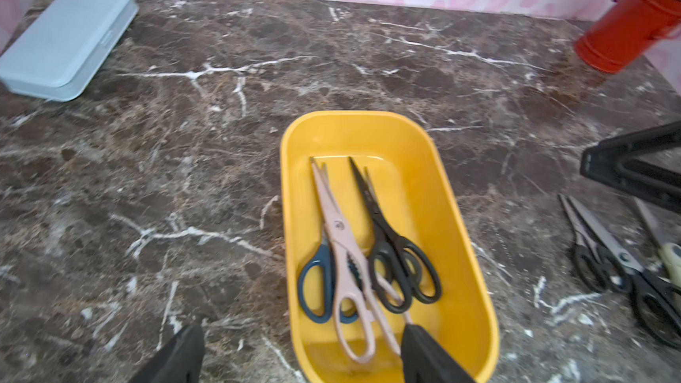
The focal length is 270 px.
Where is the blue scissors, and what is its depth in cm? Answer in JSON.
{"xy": [322, 260], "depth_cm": 26.6}
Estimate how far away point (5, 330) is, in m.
0.225
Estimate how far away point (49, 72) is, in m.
0.312
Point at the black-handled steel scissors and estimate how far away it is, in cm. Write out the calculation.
Pixel: (401, 255)
Opposite edges: (349, 157), (413, 297)
Apparent size = sqrt((413 - 349)^2 + (297 - 157)^2) = 154 px
Actual size ≈ 16.1 cm
Depth = focal length * actual size / apparent size = 270 * 16.1 / 154 = 28.2 cm
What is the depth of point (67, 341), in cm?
22.6
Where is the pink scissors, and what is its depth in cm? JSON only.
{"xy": [346, 247], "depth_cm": 26.8}
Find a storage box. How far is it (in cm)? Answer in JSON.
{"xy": [48, 66], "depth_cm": 31.4}
